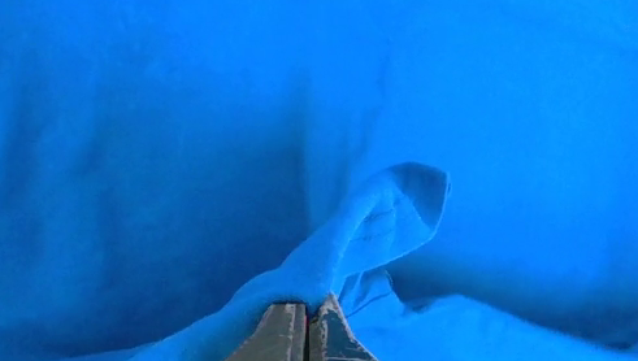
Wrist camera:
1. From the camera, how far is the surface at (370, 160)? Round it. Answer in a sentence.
Looking through the camera, the surface at (370, 160) is about 33 cm away.
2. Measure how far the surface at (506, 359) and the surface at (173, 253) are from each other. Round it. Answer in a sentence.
Measured in 3D, the distance from the surface at (506, 359) to the surface at (173, 253) is 22 cm.
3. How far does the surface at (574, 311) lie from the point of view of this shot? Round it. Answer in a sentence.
In camera coordinates, the surface at (574, 311) has a depth of 41 cm.
